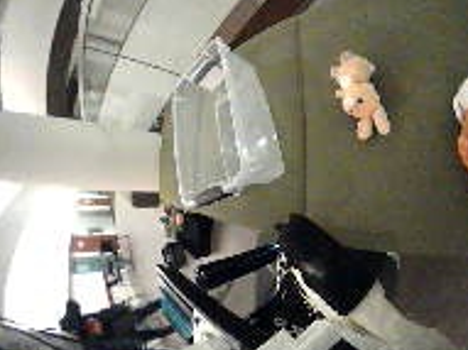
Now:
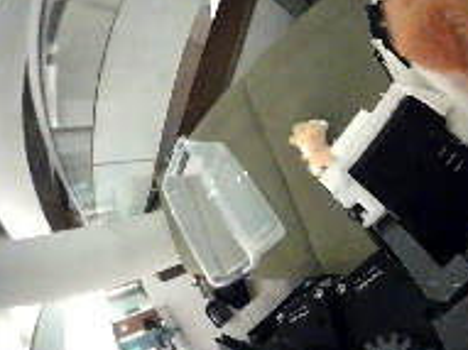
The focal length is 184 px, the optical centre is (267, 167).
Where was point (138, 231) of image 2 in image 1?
[131, 141]
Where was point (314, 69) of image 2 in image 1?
[376, 24]
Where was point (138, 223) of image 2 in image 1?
[135, 136]
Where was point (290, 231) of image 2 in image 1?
[288, 174]
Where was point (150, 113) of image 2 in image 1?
[185, 46]
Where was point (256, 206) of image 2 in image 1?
[264, 131]
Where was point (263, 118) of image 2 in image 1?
[306, 53]
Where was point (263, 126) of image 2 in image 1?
[303, 60]
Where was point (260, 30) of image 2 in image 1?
[323, 11]
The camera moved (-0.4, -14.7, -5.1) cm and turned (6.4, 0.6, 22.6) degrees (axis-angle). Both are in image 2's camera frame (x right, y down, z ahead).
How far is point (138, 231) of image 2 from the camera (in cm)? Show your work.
Match in image 1: (131, 141)
Lens distortion: too large to triangulate
Depth by eye ≈ 128.1 cm
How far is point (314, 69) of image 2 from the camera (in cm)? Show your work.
Match in image 1: (376, 24)
Lens distortion: too large to triangulate
Depth by eye ≈ 45.4 cm
